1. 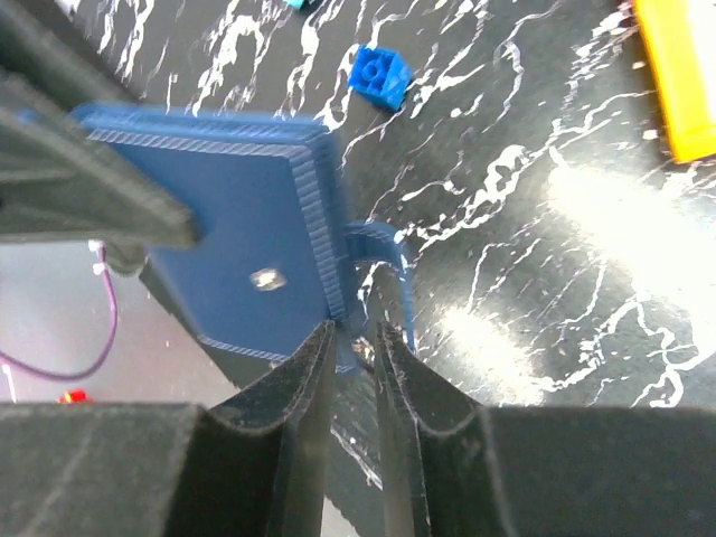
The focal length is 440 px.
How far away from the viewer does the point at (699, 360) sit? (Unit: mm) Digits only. 289
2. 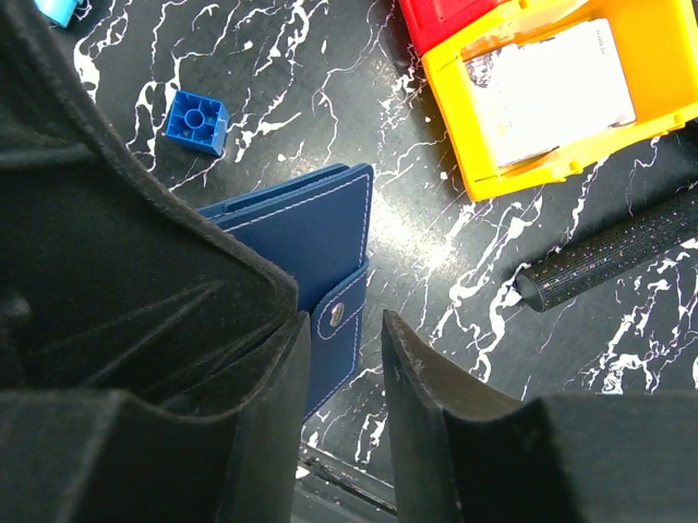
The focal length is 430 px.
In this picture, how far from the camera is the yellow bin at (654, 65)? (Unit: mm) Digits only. 332
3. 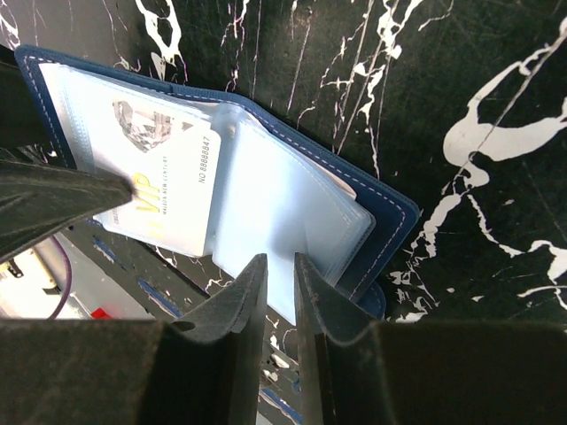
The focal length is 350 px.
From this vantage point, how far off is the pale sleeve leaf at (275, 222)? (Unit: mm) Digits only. 145
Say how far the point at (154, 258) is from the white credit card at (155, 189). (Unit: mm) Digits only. 150
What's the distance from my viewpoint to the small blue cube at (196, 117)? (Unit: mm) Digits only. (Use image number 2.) 299
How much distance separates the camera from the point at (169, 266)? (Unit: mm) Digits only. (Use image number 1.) 153
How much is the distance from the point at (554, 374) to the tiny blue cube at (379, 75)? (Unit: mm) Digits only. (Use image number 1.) 260
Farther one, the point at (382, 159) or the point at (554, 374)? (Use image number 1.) point at (382, 159)
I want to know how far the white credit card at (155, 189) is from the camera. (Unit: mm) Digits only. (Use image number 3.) 158
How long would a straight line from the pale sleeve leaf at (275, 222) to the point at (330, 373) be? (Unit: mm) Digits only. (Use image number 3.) 97
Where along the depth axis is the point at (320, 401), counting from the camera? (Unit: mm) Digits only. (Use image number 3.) 61
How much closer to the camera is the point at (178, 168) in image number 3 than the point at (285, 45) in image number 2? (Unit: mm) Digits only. 193
